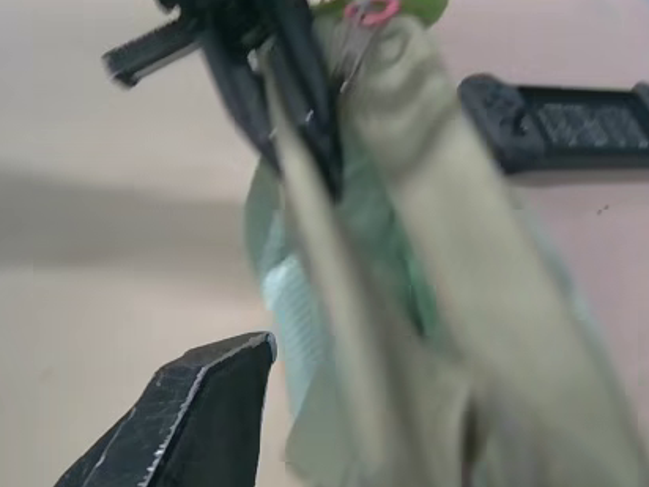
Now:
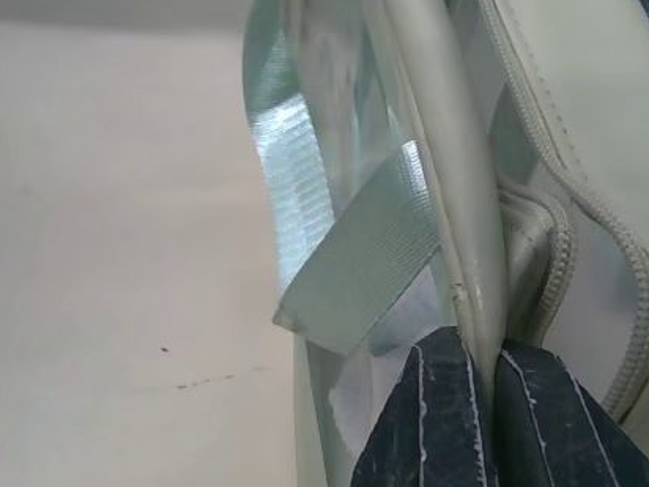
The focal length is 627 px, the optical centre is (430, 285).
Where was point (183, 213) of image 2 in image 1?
hidden
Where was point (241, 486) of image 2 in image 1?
out of view
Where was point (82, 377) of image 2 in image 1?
out of view
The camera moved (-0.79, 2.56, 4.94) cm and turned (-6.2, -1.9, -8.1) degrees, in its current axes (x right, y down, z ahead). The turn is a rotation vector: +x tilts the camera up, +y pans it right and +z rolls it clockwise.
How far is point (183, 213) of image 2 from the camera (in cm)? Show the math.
Same point in image 1: hidden, so can't triangulate
Estimated depth ≈ 26.4 cm
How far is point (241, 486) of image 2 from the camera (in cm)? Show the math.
Same point in image 1: out of view, so can't triangulate
Estimated depth ≈ 21.3 cm
